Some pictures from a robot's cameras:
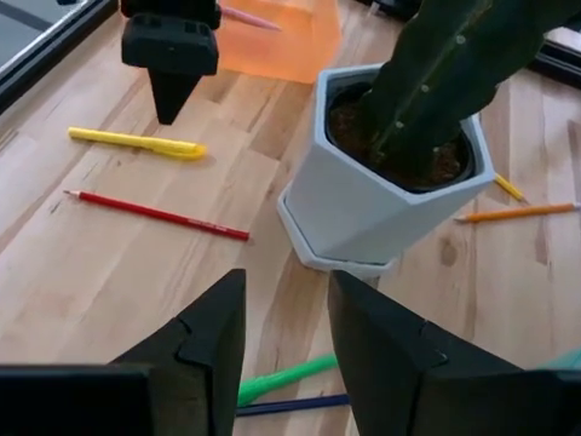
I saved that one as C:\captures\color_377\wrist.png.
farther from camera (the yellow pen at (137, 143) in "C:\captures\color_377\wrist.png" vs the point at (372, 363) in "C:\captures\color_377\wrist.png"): yellow pen at (137, 143) in "C:\captures\color_377\wrist.png"
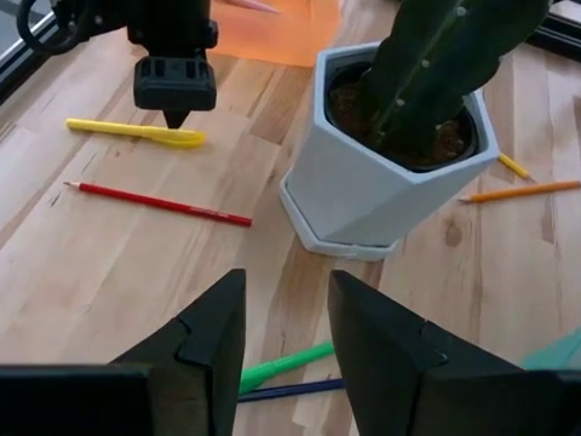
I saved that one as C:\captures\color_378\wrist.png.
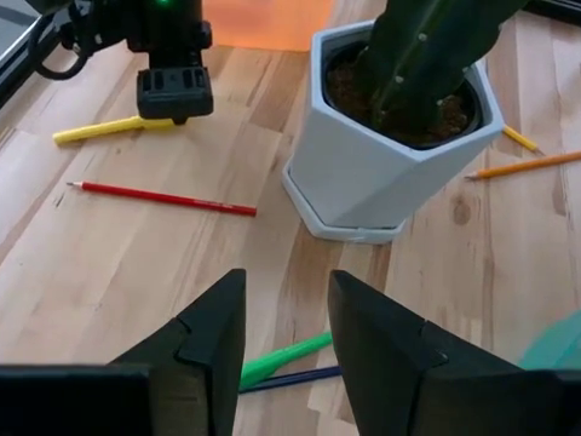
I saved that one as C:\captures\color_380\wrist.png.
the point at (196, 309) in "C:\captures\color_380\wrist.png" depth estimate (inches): 3.0
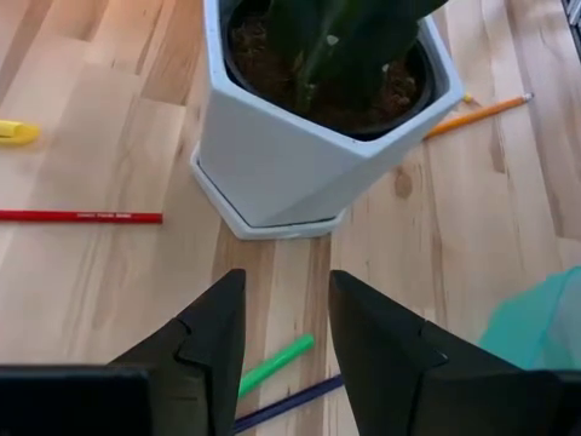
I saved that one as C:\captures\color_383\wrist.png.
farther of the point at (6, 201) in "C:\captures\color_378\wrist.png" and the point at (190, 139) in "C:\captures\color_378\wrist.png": point at (190, 139) in "C:\captures\color_378\wrist.png"
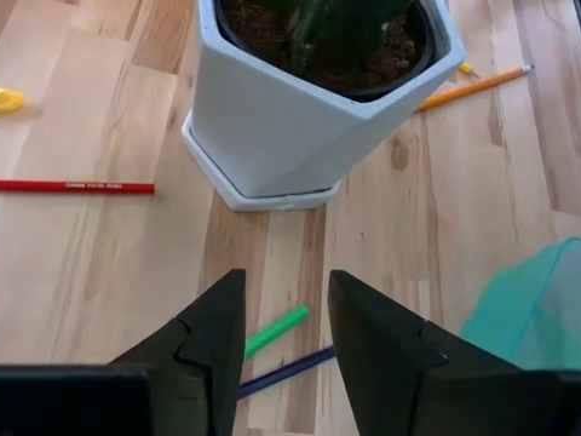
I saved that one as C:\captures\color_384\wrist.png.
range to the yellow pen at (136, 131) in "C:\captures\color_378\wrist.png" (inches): 15.0
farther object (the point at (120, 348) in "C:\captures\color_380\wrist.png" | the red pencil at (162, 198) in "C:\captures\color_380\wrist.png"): red pencil at (162, 198) in "C:\captures\color_380\wrist.png"
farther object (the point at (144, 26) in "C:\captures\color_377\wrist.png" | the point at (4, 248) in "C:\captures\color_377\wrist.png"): point at (4, 248) in "C:\captures\color_377\wrist.png"
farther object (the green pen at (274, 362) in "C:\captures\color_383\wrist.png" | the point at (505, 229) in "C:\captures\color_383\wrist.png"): point at (505, 229) in "C:\captures\color_383\wrist.png"
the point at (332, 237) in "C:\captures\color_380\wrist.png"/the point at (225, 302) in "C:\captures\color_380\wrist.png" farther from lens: point at (332, 237) in "C:\captures\color_380\wrist.png"
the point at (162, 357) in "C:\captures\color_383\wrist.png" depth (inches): 2.3
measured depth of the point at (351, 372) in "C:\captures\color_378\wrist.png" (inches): 3.5
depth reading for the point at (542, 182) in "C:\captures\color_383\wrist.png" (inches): 16.1
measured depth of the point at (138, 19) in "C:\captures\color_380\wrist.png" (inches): 11.5
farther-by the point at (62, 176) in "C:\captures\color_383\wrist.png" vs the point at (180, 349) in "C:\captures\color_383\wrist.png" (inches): 8.2
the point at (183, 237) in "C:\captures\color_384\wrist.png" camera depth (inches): 10.5
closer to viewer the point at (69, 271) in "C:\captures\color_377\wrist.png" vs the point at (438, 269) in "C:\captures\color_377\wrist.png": point at (69, 271) in "C:\captures\color_377\wrist.png"
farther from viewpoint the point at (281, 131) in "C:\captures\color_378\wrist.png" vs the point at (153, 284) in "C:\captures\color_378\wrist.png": point at (281, 131) in "C:\captures\color_378\wrist.png"
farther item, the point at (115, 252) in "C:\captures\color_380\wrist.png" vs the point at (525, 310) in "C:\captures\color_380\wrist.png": point at (525, 310) in "C:\captures\color_380\wrist.png"
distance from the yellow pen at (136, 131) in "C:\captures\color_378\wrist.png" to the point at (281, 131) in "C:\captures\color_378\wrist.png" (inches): 6.0
